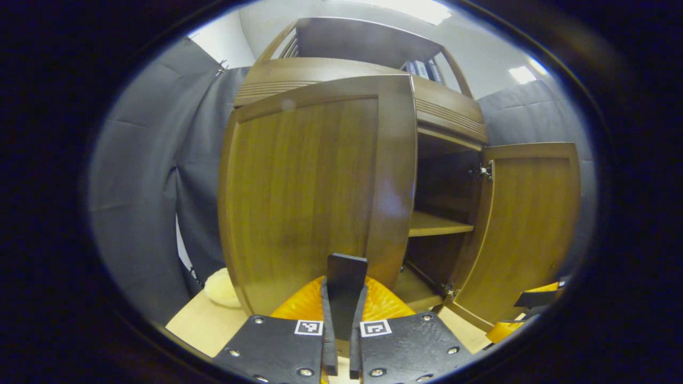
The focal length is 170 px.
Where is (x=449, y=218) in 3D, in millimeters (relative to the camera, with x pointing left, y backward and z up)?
(-315, -421, -78)

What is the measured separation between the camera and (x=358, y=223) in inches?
5.83

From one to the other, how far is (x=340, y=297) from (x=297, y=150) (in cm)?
15.9

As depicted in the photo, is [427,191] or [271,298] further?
[427,191]

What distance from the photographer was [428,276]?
0.48 m

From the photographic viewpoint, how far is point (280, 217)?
17.7 cm

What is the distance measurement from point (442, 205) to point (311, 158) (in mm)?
462

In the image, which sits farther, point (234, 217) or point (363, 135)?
point (234, 217)

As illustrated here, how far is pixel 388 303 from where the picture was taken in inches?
3.43

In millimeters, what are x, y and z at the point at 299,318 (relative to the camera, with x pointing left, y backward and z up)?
(24, -72, -81)

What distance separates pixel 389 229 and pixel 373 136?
0.09 m

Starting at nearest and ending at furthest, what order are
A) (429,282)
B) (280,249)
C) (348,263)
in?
(348,263), (280,249), (429,282)

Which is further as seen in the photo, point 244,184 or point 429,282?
point 429,282

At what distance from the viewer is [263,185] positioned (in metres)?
0.18

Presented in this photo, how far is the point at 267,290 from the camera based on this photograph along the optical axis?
200 millimetres

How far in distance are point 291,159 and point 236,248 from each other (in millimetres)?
177

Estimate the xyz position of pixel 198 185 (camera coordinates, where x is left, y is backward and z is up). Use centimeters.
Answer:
(67.6, -60.6, 5.0)

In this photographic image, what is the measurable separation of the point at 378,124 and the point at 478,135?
33.2cm

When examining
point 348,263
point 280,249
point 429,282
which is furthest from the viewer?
point 429,282

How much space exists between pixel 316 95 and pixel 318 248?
7.20 inches

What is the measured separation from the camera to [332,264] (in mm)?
114

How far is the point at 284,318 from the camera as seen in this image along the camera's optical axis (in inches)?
2.78

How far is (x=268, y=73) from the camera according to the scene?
218mm
